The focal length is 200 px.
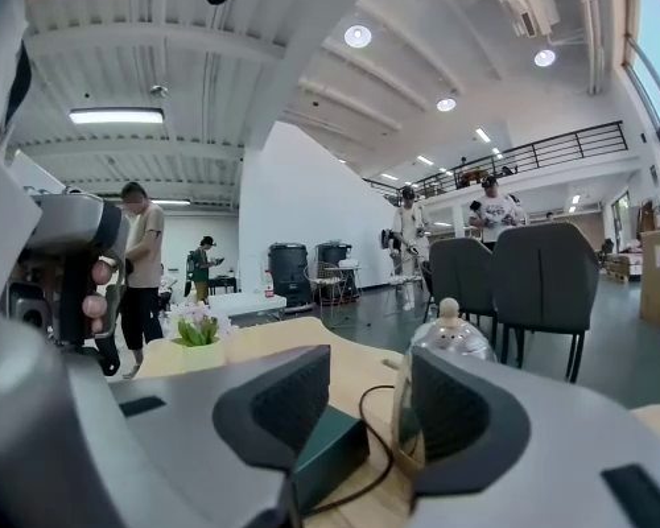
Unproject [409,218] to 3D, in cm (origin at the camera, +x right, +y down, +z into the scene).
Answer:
(111.3, -63.9, 259.6)

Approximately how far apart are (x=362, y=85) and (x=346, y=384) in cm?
661.3

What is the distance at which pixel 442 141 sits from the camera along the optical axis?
525.4 centimetres

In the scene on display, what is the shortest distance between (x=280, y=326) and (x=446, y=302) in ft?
2.90

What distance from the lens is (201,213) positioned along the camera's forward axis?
463.3 centimetres

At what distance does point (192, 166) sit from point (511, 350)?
16.699ft

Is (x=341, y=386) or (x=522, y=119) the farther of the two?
(x=522, y=119)

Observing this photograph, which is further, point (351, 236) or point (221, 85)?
point (351, 236)

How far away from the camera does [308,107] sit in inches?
202.95

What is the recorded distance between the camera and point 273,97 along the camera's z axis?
1.58 m

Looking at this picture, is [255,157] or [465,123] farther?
[465,123]

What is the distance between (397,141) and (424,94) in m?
2.20

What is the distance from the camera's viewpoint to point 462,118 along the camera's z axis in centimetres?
444.3

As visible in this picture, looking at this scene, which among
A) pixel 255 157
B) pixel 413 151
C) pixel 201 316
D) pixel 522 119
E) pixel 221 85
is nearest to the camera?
pixel 201 316

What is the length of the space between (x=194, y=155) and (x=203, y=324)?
314.9 cm

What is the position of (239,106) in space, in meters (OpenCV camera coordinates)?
(-1.148, -1.820, 1.917)

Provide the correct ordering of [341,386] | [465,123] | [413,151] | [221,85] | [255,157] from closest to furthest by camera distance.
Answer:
[341,386] < [221,85] < [255,157] < [465,123] < [413,151]

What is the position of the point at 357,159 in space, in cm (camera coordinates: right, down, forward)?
(105.0, -446.7, 775.6)

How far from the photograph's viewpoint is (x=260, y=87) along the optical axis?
163.8cm

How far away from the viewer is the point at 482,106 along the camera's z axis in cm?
375.7

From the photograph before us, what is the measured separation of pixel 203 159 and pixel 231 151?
2.252 feet

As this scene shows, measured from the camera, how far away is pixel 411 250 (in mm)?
2511

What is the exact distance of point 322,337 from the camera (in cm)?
80.1
